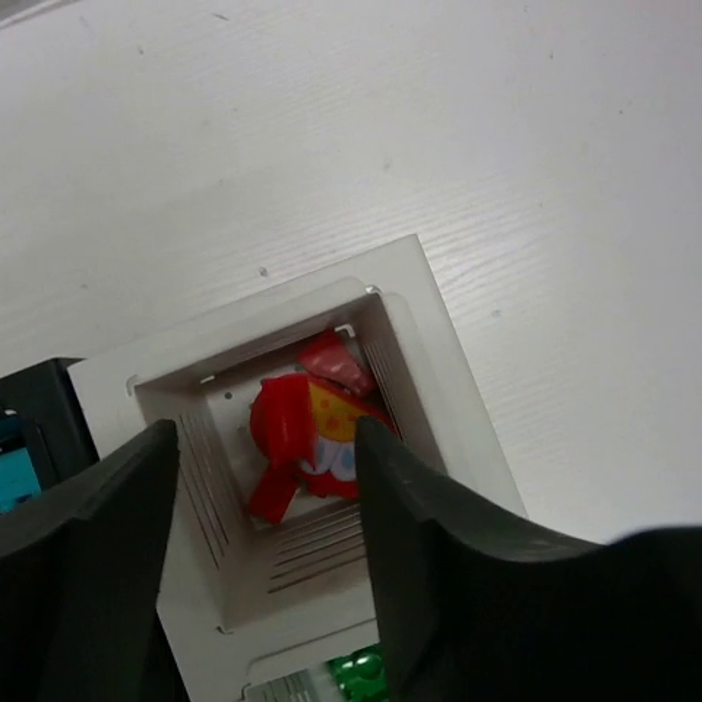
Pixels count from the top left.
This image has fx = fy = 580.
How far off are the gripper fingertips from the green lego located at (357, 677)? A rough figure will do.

15 centimetres.

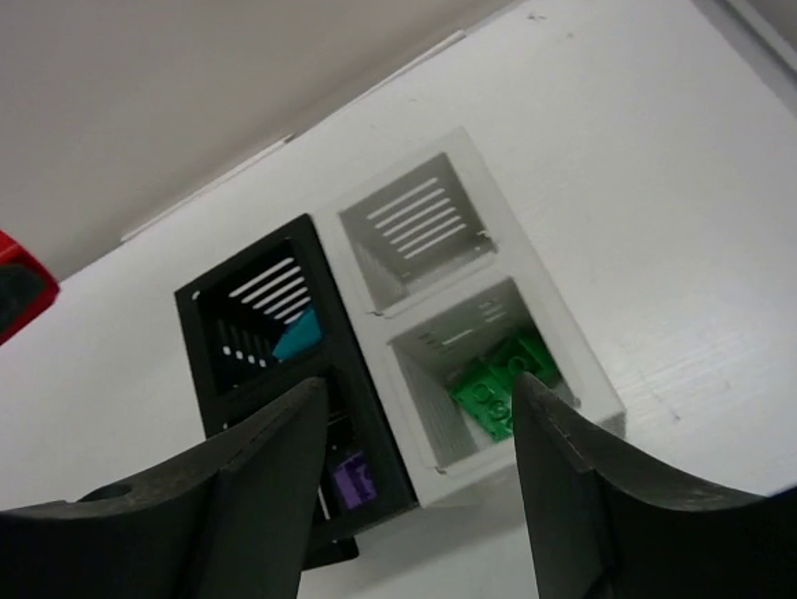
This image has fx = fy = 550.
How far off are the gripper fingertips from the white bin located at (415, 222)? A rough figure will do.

24 centimetres.

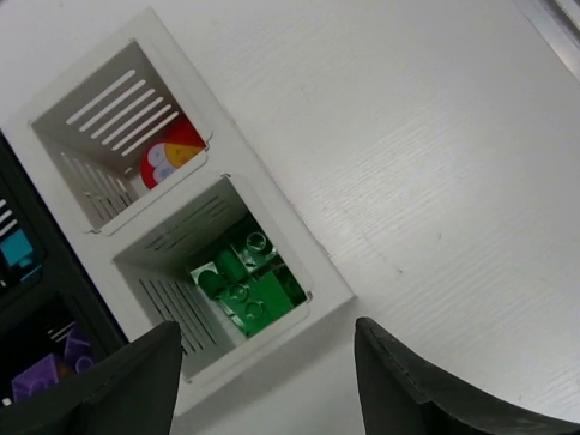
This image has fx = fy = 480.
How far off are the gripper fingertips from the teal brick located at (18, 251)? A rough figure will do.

26 centimetres.

